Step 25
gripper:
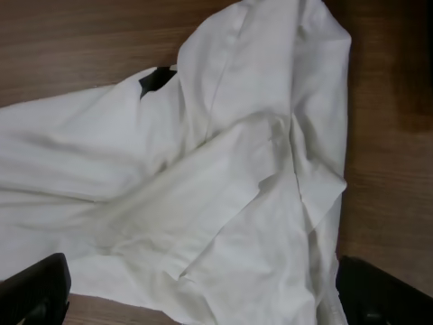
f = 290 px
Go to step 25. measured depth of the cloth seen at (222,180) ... 23 cm
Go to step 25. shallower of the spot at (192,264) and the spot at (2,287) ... the spot at (2,287)
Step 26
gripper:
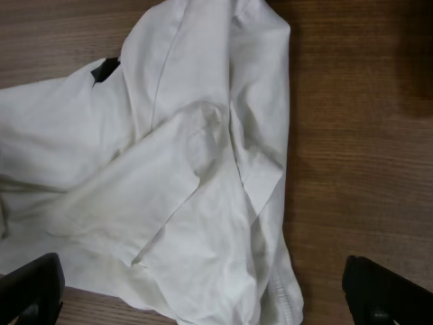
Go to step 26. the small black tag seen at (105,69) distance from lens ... 24 cm
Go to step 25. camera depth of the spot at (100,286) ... 28 cm
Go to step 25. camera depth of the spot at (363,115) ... 23 cm
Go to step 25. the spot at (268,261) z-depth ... 24 cm
